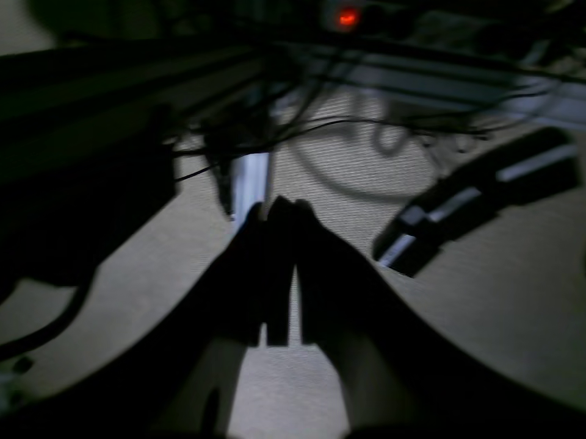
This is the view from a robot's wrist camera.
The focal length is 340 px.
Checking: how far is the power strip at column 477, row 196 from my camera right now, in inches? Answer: 23.3in
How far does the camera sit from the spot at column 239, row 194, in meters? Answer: 0.636m
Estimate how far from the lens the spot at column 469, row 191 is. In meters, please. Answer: 0.594m
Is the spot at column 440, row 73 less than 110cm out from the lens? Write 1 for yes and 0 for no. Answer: 1
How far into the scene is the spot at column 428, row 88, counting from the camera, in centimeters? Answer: 50.3cm
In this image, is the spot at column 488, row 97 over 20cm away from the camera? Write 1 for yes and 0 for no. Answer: 1
